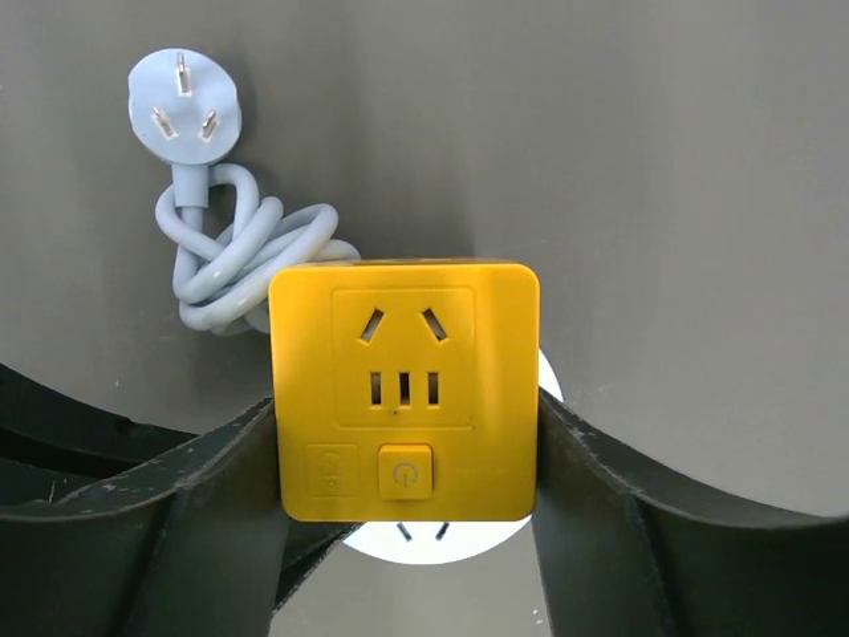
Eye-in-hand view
the yellow cube socket at (x=405, y=358) width, estimated: 60 millimeters
estimated width of the plug at (x=183, y=96): 33 millimeters
the plug at (x=183, y=96) end-to-end length: 50 millimeters
